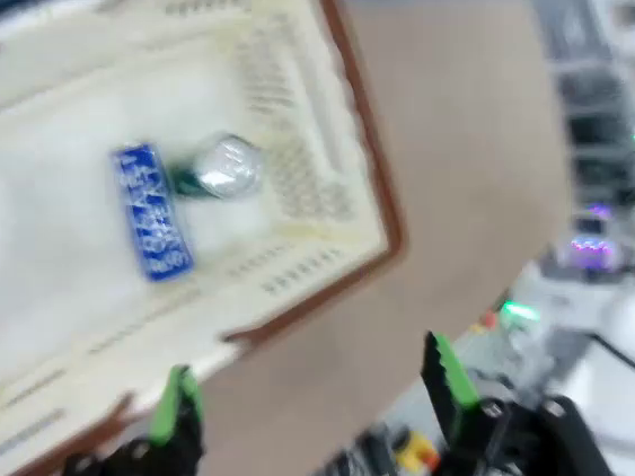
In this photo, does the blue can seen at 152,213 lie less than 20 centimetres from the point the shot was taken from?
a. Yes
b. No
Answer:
b
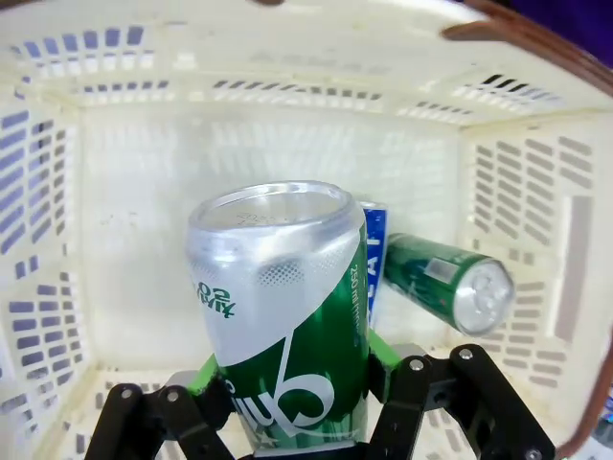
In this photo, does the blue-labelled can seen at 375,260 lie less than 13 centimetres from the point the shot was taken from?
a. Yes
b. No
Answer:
b
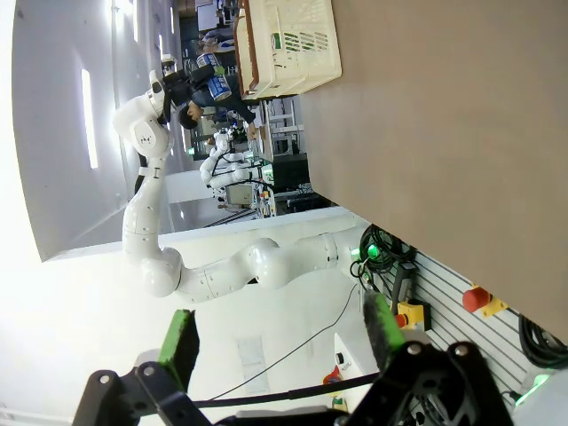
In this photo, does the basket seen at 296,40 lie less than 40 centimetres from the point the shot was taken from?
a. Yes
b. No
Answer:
b
